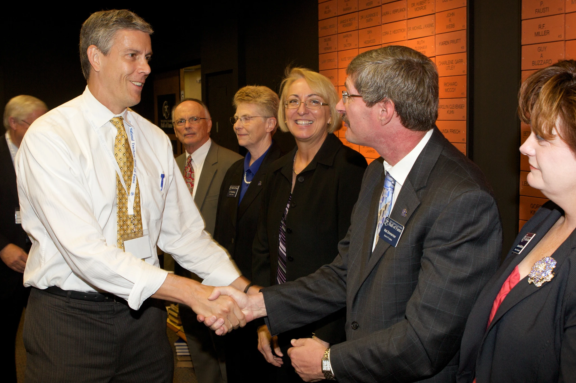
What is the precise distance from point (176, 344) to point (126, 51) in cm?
296

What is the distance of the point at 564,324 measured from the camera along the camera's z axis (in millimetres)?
1114

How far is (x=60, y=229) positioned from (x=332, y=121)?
1637mm

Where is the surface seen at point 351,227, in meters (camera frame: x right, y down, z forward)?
(0.26, 0.14, 1.84)

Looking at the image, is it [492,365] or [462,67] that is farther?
[462,67]

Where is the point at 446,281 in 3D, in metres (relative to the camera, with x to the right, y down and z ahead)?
(0.48, 0.27, 1.38)

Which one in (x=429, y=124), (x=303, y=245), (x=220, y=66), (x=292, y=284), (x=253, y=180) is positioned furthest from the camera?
(x=220, y=66)

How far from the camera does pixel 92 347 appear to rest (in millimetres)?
1773

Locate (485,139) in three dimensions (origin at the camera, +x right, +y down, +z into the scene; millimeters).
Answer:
(1383, -363, 3172)

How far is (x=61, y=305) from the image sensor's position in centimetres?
177

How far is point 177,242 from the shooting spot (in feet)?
7.47

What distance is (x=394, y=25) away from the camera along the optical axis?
3.71 meters

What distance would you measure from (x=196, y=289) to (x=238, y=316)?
0.83ft

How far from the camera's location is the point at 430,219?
143 centimetres

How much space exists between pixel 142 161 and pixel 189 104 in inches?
87.3

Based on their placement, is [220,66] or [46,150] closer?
[46,150]

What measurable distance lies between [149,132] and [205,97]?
16.7ft

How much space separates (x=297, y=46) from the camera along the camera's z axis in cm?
515

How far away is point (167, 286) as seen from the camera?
1837mm

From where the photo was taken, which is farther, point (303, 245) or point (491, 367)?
point (303, 245)

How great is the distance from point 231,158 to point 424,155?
7.91 feet

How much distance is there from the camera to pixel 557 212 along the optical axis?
1.39m

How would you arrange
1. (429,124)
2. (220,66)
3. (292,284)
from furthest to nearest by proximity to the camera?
(220,66)
(292,284)
(429,124)
